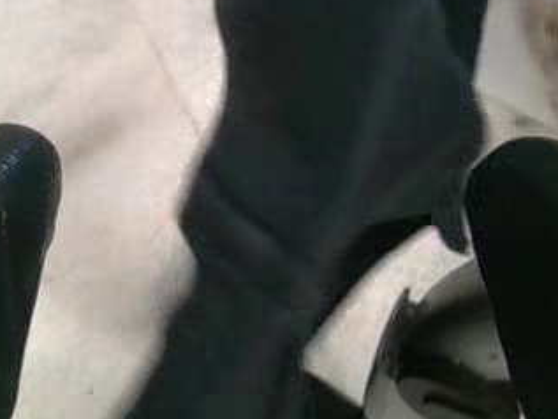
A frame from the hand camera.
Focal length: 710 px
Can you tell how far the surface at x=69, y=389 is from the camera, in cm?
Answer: The depth is 74 cm.
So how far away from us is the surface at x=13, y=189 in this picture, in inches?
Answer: 3 in, roughly.
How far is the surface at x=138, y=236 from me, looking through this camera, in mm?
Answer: Its depth is about 825 mm.
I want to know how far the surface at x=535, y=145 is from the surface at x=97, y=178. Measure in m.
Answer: The distance is about 0.78 m.
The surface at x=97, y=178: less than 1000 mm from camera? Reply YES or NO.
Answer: YES
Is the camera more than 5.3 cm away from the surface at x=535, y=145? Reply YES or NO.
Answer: YES
